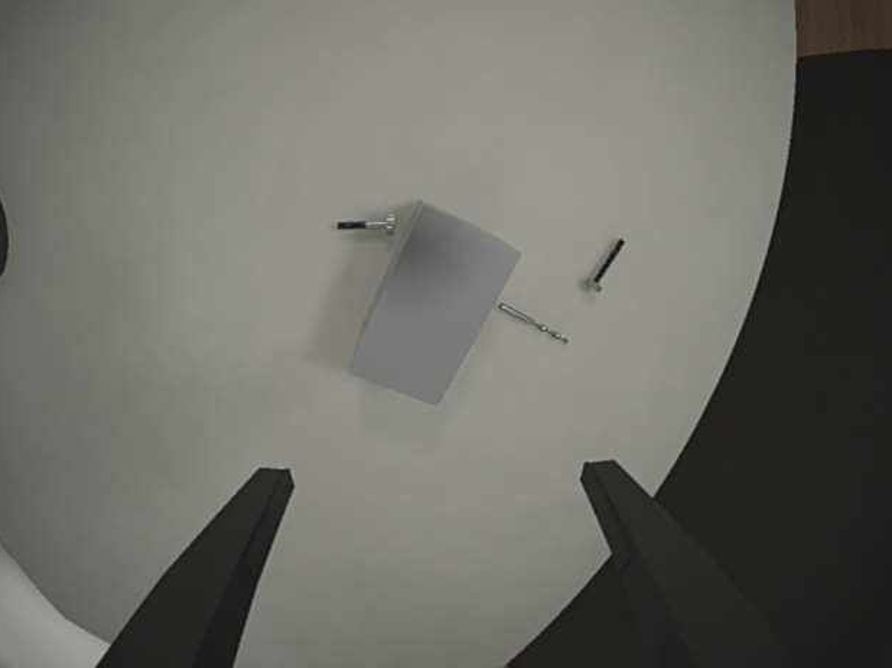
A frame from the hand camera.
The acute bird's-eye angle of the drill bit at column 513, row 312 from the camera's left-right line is 29 deg.
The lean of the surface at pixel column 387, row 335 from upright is 90 deg.
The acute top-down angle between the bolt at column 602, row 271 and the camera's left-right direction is 58 deg.
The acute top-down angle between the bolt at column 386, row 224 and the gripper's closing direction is 2 deg.
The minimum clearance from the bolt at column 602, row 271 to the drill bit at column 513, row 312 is 37 mm.
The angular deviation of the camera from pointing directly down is 24 deg.
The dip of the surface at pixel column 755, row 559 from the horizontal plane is 90 deg.
